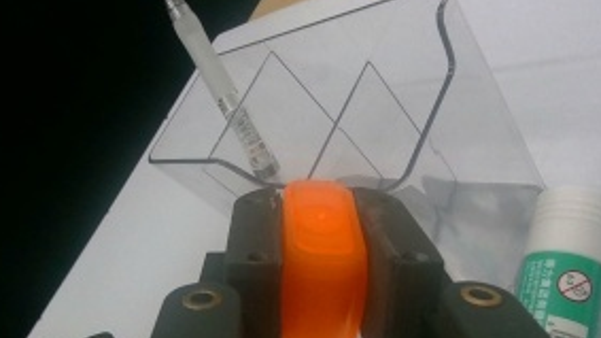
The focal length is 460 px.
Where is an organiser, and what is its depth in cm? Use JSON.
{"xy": [374, 105], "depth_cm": 17.3}
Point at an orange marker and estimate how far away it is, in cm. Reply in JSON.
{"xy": [323, 251], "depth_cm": 8.8}
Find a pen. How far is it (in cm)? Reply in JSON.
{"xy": [187, 24], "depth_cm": 20.4}
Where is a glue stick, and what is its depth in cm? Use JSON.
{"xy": [565, 268], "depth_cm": 14.3}
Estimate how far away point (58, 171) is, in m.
1.040
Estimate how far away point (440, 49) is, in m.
0.149
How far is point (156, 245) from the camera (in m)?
0.382
